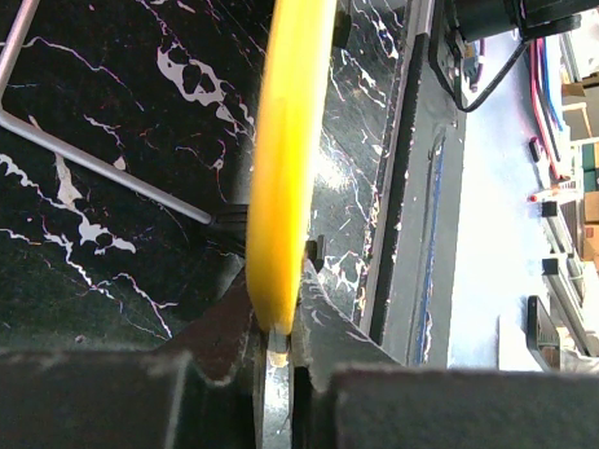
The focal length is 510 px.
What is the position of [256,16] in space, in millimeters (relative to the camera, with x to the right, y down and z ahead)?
(-25, -120, 285)

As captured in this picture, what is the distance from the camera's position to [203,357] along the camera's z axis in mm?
84

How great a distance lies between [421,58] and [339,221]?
221 mm

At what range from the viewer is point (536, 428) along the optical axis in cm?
3.3

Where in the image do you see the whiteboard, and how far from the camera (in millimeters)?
(294, 86), 81 millimeters

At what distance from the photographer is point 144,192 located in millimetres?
212

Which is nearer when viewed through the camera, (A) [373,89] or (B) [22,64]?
(B) [22,64]

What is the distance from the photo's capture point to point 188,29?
24.0cm

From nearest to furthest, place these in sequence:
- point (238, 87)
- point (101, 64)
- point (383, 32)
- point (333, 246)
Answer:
point (101, 64) < point (238, 87) < point (333, 246) < point (383, 32)

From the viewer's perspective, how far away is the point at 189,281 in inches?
9.01

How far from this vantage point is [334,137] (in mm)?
344

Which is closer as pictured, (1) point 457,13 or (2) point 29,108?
(2) point 29,108

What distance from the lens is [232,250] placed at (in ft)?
0.798

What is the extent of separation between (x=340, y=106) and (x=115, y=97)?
18.6 centimetres

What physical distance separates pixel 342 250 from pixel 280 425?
119 millimetres

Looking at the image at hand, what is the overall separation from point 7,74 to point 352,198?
0.776 ft

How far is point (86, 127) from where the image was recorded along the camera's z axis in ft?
0.630

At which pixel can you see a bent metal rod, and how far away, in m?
(61, 144), 0.183 m

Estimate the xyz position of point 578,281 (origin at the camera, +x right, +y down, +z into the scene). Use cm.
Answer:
(55.2, 11.2, 101.2)
